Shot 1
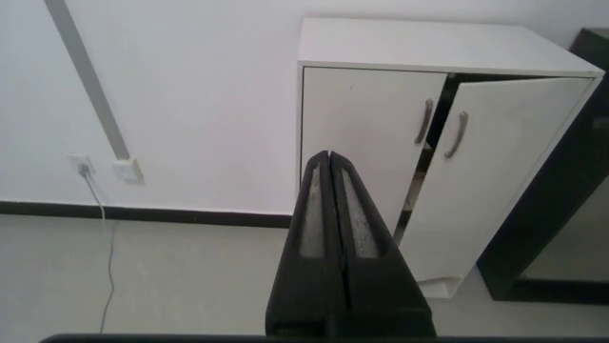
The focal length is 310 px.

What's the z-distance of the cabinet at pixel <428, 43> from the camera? 55.3 centimetres.
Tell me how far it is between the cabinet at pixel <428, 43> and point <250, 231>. 80.9 centimetres.
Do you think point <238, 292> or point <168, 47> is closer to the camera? Point <168, 47>.
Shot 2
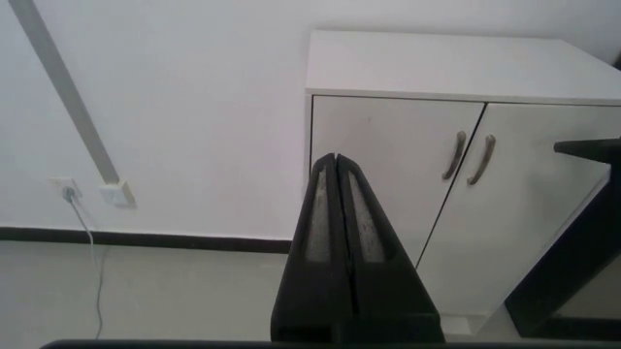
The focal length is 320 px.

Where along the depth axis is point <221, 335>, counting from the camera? 85.3 centimetres.
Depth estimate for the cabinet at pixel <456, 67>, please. 47.3 centimetres.
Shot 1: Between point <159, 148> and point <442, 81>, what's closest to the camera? Point <442, 81>.
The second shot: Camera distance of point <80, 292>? 94.4 centimetres.
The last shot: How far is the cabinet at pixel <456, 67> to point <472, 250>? 35.5 centimetres.
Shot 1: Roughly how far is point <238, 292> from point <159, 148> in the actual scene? 49.5 centimetres.
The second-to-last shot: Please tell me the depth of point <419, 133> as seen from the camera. 55.8 centimetres.
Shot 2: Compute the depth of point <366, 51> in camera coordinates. 50.9 centimetres.
